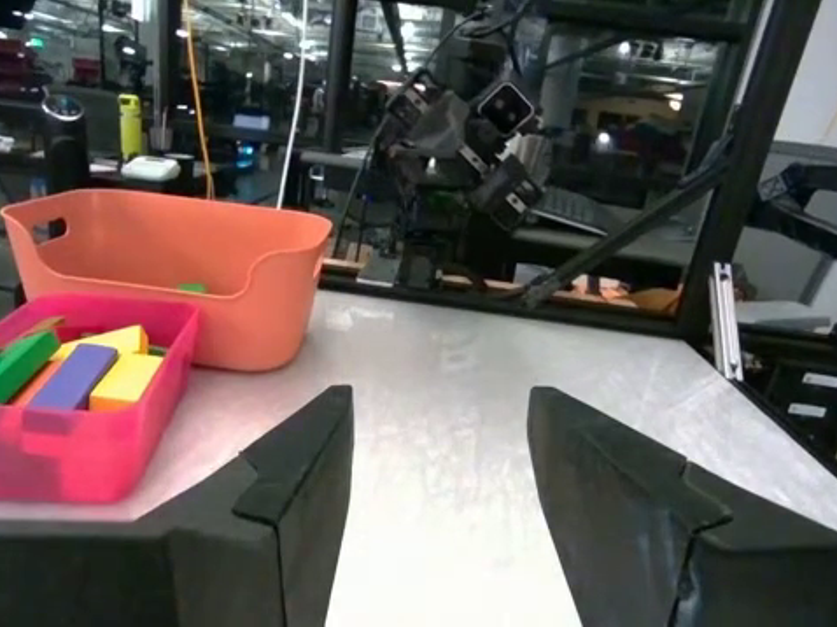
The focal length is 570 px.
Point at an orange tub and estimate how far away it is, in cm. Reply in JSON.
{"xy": [247, 312], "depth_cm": 47.5}
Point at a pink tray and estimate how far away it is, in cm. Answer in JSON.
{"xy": [39, 442], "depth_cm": 30.4}
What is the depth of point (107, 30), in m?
2.99
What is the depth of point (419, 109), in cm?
54.4
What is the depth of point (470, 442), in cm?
44.8
